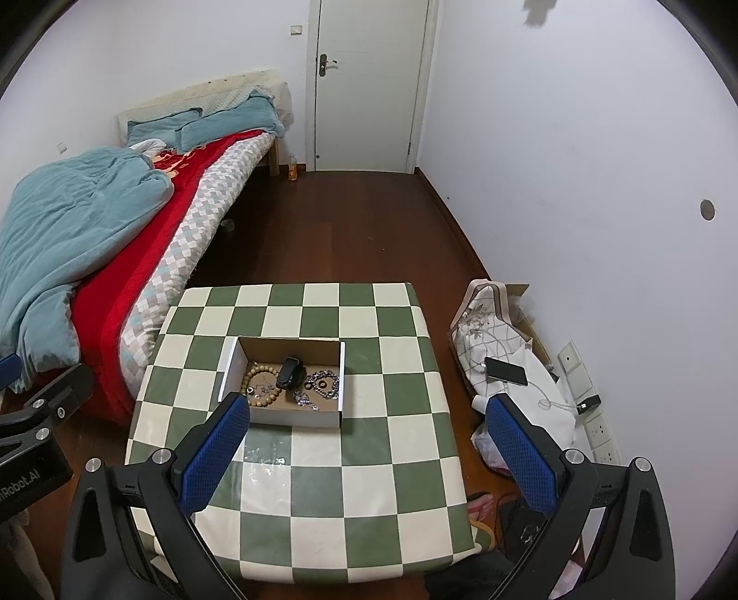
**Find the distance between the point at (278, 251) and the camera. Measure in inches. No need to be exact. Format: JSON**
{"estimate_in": 56}

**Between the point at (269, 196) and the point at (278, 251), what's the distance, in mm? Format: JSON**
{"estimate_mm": 707}

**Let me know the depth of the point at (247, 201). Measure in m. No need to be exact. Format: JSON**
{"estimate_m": 1.78}

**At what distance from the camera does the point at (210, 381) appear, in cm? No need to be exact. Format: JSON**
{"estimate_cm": 44}

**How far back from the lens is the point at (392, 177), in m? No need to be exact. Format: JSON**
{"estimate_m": 2.20}

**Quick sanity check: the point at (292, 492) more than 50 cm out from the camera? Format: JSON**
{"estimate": false}

